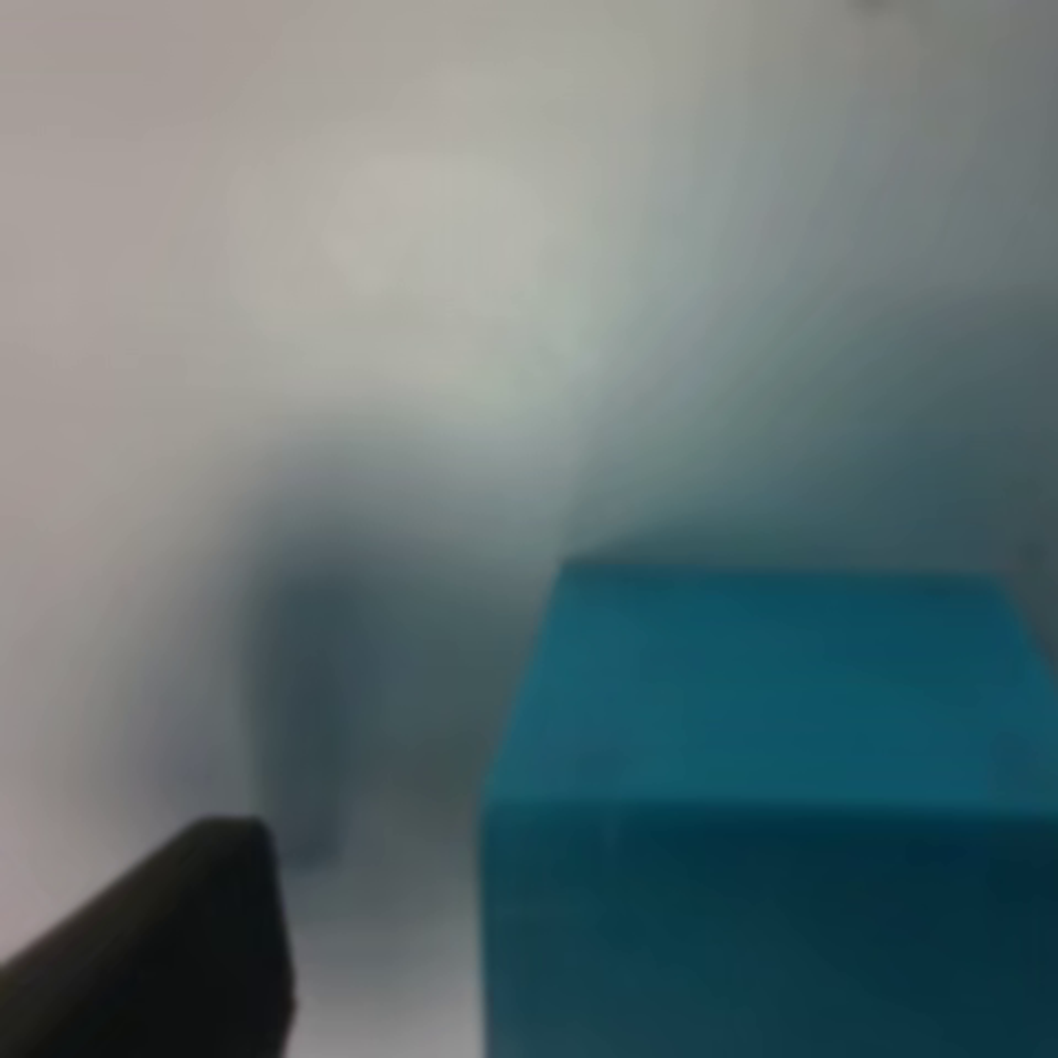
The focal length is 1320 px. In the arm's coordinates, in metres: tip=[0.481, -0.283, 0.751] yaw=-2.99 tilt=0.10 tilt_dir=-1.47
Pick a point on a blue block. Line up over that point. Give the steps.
Blue block: pixel (799, 807)
Going straight down, the gripper lands at: (752, 878)
Offset right in the image: about 0.003 m
Offset up in the image: about 0.019 m
Image right, in the arm's axes = (cos(yaw), sin(yaw)) = (cos(-2.99), sin(-2.99)) = (-0.989, -0.151)
Image up, in the arm's axes = (-sin(yaw), cos(yaw)) = (0.151, -0.989)
Move = offset right * image right + offset up * image up = 0.003 * (-0.989, -0.151) + 0.019 * (0.151, -0.989) = (0.000, -0.019) m
New position = tip + move = (0.481, -0.283) + (0.000, -0.019) = (0.481, -0.302) m
Length of the move = sqrt(0.000^2 + (-0.019)^2) = 0.019 m
Lined up before moving (within 0.02 m)? 0.019 < 0.02, so yes
